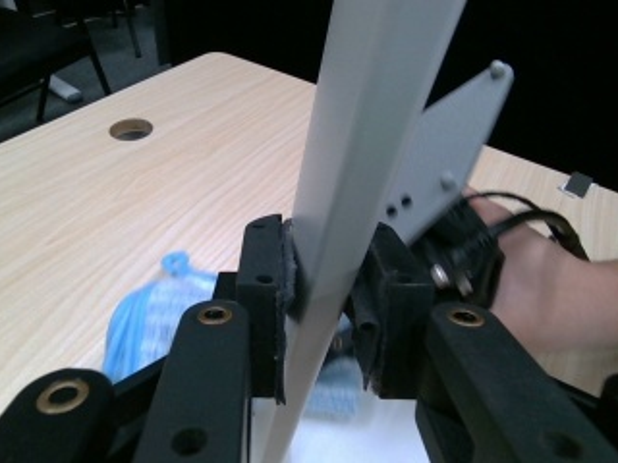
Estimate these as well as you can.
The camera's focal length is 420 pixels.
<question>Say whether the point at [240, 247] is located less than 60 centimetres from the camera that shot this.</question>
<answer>yes</answer>
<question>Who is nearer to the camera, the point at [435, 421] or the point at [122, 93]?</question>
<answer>the point at [435, 421]</answer>
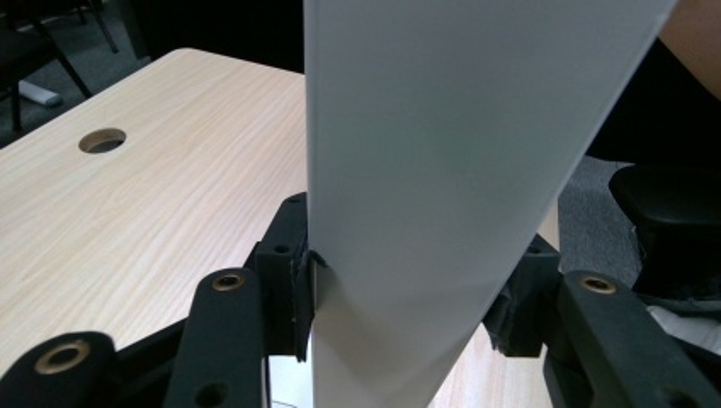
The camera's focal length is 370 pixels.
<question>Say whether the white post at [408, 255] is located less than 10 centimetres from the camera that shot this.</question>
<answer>yes</answer>
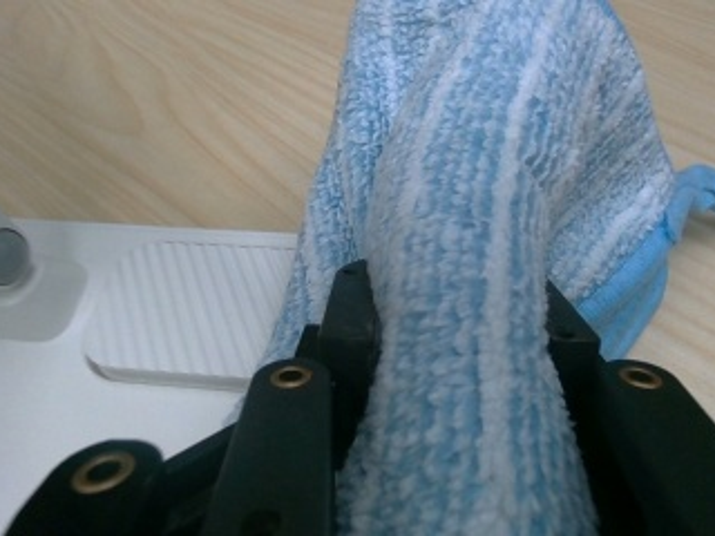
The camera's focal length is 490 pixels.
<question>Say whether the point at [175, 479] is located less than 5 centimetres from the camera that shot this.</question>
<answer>no</answer>
